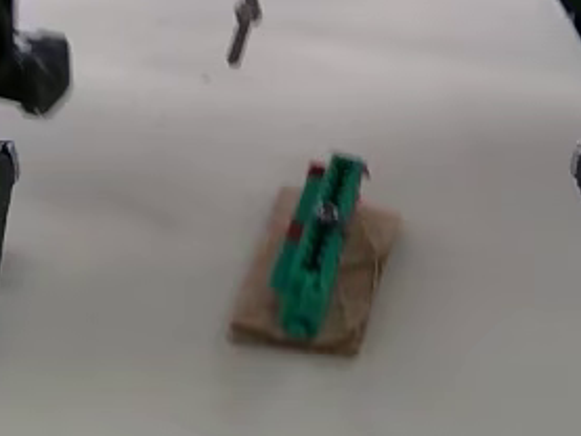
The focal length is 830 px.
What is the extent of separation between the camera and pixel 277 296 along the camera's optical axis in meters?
0.182

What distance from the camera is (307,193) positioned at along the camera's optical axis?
189mm

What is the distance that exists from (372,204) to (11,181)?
131 mm

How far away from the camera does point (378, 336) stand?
18.0 centimetres

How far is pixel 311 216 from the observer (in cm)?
18.1

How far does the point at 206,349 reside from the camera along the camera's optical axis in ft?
0.572

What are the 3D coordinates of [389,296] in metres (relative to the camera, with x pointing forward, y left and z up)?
(0.189, -0.022, -0.017)

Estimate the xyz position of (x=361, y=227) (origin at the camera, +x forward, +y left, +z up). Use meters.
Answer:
(0.197, -0.016, -0.002)

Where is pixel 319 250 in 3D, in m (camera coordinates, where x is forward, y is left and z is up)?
(0.176, -0.006, -0.006)

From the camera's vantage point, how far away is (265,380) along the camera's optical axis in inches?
6.66

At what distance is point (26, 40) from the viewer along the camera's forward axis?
0.138 metres

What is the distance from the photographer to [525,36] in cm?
29.5

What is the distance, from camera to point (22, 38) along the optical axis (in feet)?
0.450
